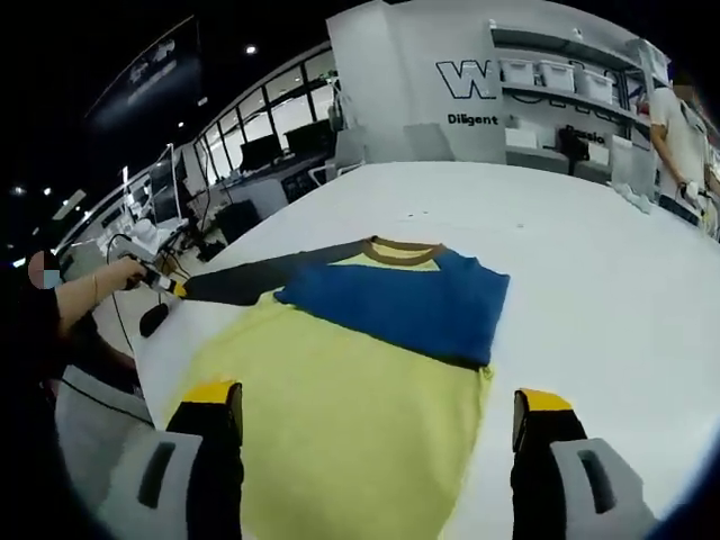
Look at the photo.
The scene depth at point (529, 407) is 6.9 cm.
The scene depth at point (520, 452) is 5.1 cm.
The scene depth at point (550, 404) is 6.7 cm.
